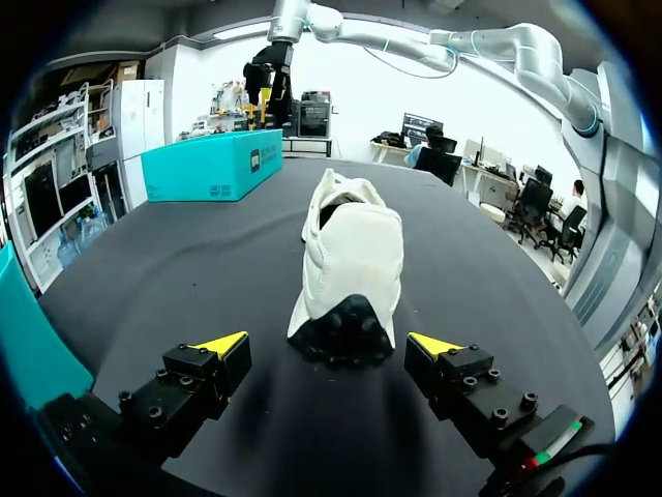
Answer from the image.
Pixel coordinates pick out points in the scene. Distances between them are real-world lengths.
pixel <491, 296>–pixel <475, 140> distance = 139 inches
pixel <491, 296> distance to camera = 9 inches
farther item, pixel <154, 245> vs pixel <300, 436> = pixel <154, 245>
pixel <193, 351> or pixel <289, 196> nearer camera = pixel <193, 351>
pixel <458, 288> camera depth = 10 inches
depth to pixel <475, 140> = 97 inches
